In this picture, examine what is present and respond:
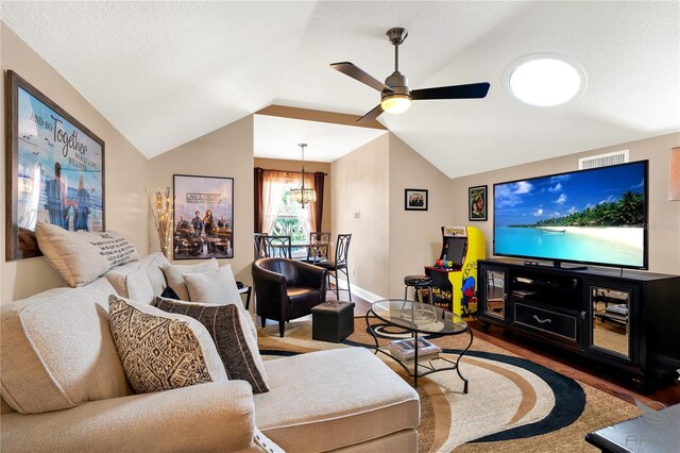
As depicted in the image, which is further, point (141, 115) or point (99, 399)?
point (141, 115)

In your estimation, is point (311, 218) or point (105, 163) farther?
point (311, 218)

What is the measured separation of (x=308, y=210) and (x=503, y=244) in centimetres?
390

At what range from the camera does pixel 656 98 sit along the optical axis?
2408 mm

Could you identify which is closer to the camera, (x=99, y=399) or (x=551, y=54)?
(x=99, y=399)

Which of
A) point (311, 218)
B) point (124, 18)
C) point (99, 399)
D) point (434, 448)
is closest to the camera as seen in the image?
point (99, 399)

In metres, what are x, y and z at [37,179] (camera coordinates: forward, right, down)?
(1.36, -1.25, -0.20)

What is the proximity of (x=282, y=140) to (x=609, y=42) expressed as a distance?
4010 mm

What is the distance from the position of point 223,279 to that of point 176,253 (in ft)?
5.17

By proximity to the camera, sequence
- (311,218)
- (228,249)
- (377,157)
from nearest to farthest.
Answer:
(228,249) → (377,157) → (311,218)

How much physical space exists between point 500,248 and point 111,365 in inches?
153

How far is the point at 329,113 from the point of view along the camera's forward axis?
4305 mm

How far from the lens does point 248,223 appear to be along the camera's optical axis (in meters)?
4.01

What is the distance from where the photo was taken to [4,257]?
1.16 metres

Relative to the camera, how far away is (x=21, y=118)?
1.24 metres

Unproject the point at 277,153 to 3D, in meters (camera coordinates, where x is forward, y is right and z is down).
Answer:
(6.07, -1.15, -1.35)

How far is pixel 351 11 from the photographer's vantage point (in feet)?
7.38

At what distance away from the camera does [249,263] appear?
4.02 meters

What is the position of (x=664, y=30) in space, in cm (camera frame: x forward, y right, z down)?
(200, 199, -120)

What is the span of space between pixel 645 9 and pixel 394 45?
1520 mm

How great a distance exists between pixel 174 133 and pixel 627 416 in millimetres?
4141

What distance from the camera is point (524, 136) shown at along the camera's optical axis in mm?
3434

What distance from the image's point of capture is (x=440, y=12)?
7.43 feet
